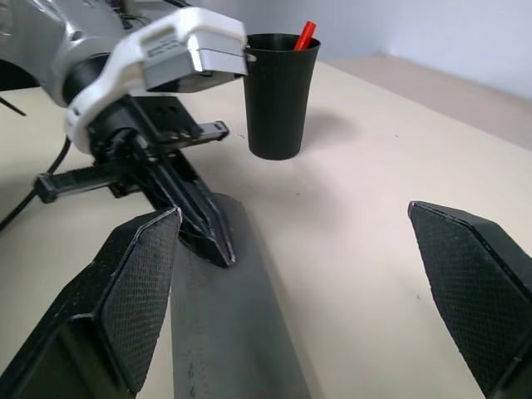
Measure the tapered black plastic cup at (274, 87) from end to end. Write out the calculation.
Actual span ≈ 13.2 cm
Edges: (261, 157), (285, 34)
Span in pixels = √((285 − 261)² + (157 − 34)²) = 125 px
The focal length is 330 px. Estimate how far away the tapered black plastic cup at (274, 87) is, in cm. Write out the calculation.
Depth = focal length × actual span / span in pixels = 330 × 13.2 / 125 = 34.8 cm
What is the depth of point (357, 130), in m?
0.419
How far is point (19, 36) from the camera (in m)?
0.193
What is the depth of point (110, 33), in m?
0.209
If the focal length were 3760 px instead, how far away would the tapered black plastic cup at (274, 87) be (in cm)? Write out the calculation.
Depth = focal length × actual span / span in pixels = 3760 × 13.2 / 125 = 397.1 cm
